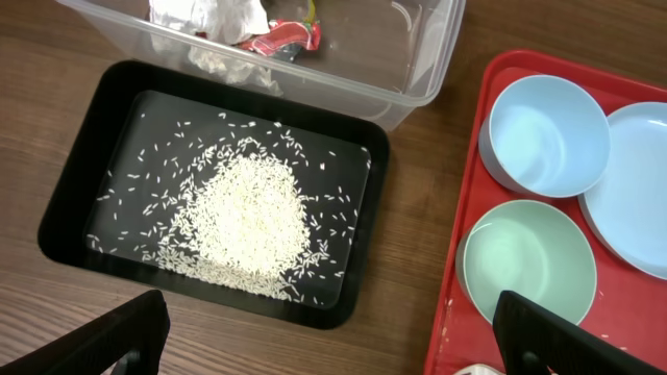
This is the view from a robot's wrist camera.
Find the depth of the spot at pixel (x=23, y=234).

314 mm.

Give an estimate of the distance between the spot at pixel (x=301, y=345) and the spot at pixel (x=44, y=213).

254 mm.

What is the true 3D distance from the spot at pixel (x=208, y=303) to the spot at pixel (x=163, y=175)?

132 mm.

